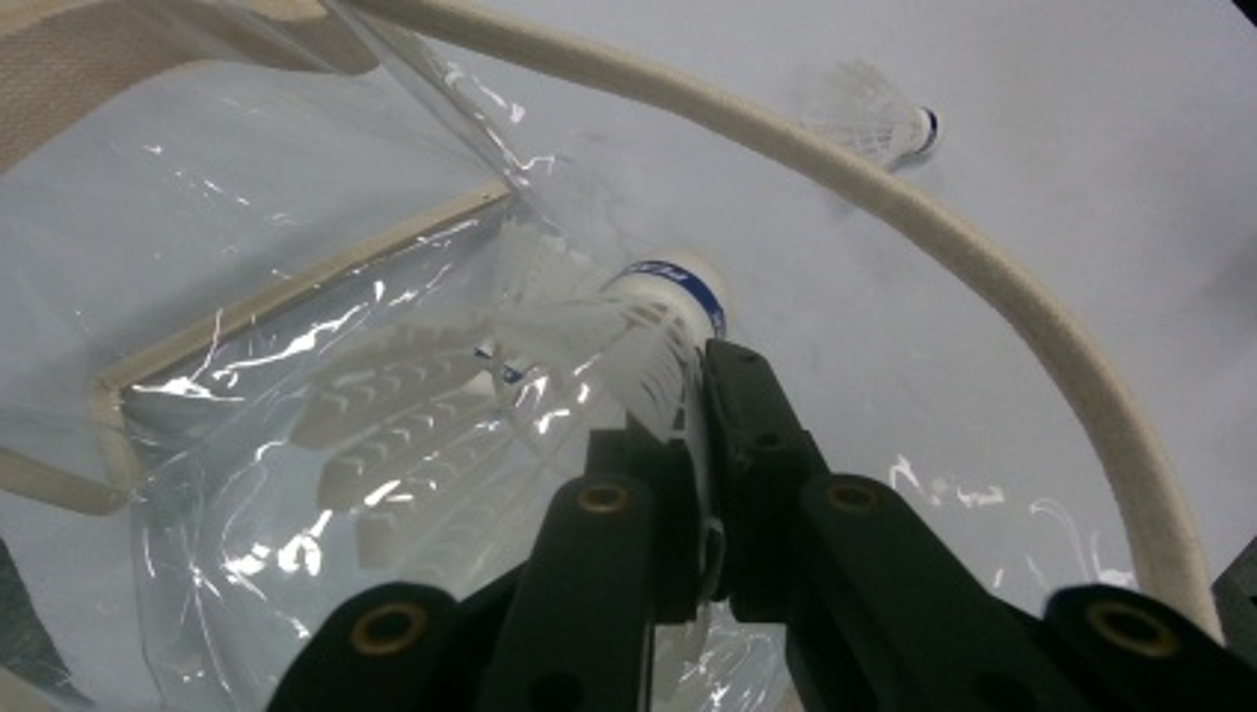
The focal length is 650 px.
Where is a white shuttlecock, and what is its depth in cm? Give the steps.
Position in the image: (858, 111)
Edge pixels: (817, 86), (931, 143)
Size in the image = sqrt((931 - 817)**2 + (143 - 86)**2) = 127 px
Real size ~ 7.4 cm
Depth = focal length * real size / size in the image = 650 * 7.4 / 127 = 37.9 cm
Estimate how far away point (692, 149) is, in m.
0.353
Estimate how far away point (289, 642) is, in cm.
25.9
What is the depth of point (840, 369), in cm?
33.5
